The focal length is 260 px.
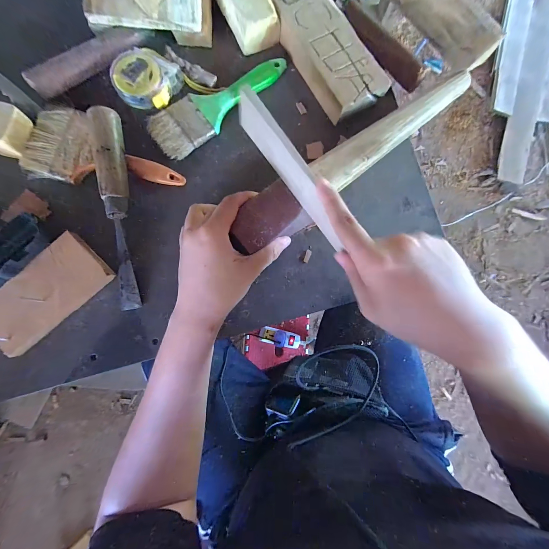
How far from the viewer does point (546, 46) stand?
124.9cm

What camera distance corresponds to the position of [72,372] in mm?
298

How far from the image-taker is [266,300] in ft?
1.048

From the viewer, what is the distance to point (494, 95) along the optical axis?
1202 millimetres

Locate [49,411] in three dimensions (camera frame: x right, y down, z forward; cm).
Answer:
(-84.3, 51.1, 98.1)

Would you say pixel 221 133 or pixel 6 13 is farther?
pixel 6 13

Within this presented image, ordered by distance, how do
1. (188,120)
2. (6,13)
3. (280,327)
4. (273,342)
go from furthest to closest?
(280,327) → (273,342) → (6,13) → (188,120)

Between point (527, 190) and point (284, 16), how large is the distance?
146.6 centimetres

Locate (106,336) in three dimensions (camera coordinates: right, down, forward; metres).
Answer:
(-0.195, 0.072, 0.304)

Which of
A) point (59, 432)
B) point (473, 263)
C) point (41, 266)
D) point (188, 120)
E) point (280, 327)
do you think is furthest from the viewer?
point (473, 263)

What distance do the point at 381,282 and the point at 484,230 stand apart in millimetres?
1300

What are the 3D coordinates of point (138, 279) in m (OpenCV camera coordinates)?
(-0.160, 0.006, 0.309)

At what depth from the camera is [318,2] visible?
1.079 feet

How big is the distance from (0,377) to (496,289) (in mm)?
1556

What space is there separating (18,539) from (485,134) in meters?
2.519

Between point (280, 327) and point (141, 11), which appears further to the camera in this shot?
point (280, 327)

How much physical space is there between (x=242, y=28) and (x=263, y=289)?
0.324 m

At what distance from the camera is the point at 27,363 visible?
0.964 ft

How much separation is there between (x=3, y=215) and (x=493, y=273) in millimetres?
1552

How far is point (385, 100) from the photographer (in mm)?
351

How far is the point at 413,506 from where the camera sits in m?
0.301

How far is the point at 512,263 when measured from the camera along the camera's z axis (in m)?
1.165

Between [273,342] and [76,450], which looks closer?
[273,342]
